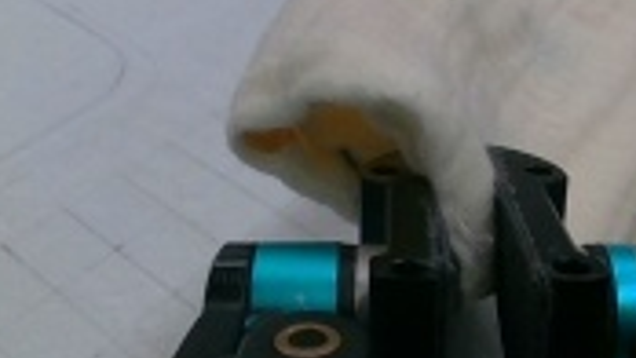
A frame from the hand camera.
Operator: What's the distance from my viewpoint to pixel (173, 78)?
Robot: 28.1 cm
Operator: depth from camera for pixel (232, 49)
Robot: 29.4 cm
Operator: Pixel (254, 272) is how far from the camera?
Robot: 8.6 cm
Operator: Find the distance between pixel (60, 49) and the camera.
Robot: 29.3 cm
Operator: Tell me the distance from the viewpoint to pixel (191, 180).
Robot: 24.2 cm
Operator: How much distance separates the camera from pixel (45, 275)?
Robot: 21.5 cm
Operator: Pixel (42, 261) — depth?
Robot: 21.9 cm
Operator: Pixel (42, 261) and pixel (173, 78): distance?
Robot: 8.8 cm
